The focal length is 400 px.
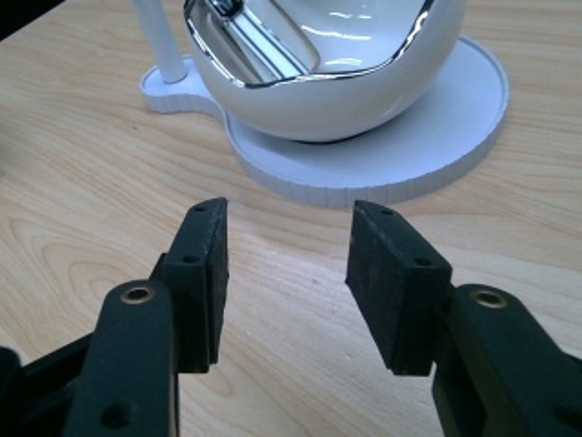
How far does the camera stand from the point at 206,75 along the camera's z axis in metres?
0.19

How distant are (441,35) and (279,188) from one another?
10.4 cm

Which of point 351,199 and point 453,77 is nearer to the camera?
point 351,199

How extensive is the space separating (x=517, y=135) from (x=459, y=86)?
0.04 meters

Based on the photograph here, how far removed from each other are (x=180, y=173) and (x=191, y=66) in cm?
10.9

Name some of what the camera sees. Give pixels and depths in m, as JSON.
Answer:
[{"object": "white stand", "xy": [381, 155], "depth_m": 0.213}]

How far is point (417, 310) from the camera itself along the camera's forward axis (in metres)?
0.08

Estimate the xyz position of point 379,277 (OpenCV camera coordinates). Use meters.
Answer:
(0.019, 0.013, 0.087)

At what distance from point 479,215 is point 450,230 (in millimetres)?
16

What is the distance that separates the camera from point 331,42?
242 mm

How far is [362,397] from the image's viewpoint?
6.04 inches

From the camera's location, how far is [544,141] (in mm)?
219

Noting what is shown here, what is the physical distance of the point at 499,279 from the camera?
0.575ft

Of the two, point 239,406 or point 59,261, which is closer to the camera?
point 239,406

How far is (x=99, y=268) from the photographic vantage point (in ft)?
0.70

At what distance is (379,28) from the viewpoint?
229mm

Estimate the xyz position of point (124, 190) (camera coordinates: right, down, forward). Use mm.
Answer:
(-109, -18, 250)
